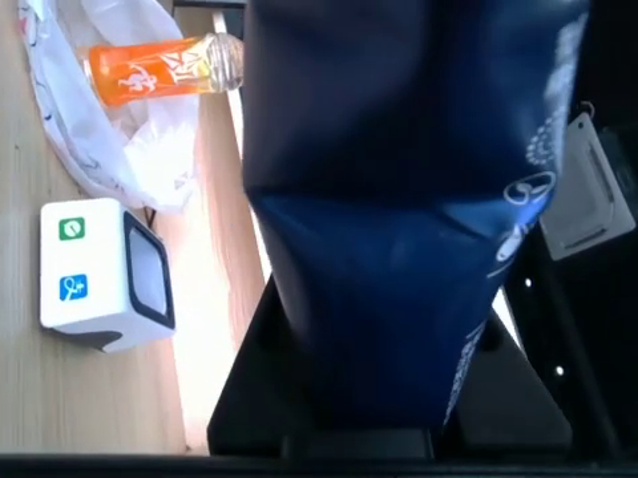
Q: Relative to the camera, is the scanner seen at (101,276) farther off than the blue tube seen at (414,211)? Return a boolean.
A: true
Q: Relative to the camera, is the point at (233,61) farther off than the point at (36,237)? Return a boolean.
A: true
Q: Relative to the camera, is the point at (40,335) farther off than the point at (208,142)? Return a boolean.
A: false
